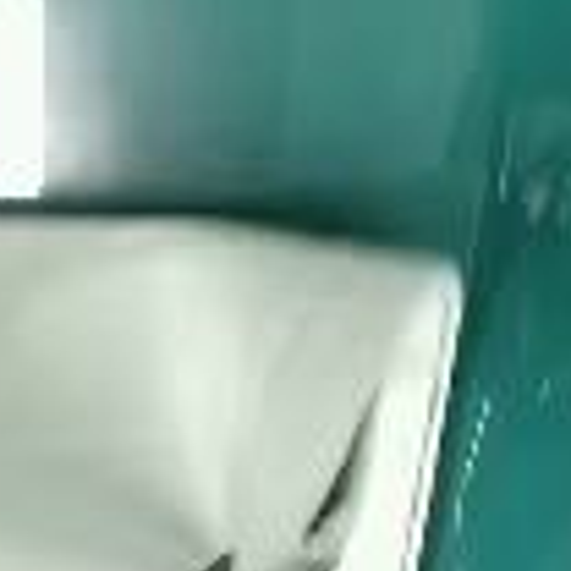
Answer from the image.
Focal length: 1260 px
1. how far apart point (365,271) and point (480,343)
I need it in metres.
around 0.030m
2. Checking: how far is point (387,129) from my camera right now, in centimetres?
around 27.0cm
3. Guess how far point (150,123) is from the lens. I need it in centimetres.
around 27.3cm
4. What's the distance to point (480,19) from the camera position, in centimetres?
around 26.5cm
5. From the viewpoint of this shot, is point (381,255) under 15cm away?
no
